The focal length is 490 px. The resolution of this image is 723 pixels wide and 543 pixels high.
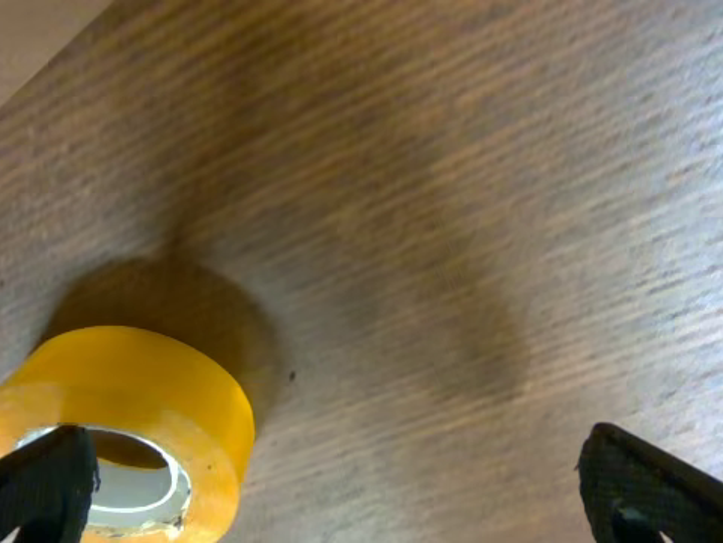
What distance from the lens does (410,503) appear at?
0.420 feet

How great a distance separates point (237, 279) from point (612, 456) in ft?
0.25

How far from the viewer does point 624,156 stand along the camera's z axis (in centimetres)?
8.8

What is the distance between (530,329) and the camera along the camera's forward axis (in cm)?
10.4

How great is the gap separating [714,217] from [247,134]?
0.287ft

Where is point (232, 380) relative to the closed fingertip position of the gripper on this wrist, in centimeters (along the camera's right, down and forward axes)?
(-2.3, -1.0, 1.3)

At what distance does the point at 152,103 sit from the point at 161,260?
0.03m

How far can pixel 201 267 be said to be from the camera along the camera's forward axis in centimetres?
9.7

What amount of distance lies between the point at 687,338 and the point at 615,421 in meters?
0.03

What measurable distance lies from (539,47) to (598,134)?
1.9cm

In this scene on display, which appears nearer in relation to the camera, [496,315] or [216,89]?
[216,89]

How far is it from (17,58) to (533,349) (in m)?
0.11

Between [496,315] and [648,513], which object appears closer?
[648,513]

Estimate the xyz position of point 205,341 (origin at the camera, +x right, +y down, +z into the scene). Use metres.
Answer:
(-0.034, 0.015, 0.105)

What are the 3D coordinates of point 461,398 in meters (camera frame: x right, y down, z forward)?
(0.023, 0.029, 0.112)

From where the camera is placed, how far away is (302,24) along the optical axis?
3.06 inches

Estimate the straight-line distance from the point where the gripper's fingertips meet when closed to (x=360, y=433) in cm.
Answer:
2.3

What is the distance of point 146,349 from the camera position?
9.8 centimetres

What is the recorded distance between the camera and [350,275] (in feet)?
0.32

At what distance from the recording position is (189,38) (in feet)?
0.26

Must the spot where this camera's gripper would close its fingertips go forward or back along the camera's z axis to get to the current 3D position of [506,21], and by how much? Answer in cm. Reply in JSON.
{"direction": "back", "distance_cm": 1.7}

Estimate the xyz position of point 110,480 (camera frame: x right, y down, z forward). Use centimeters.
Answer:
(-6.0, 5.0, 11.3)

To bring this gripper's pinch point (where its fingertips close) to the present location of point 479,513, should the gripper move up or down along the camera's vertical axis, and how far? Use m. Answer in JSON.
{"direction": "down", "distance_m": 0.030}

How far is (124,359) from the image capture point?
94 mm
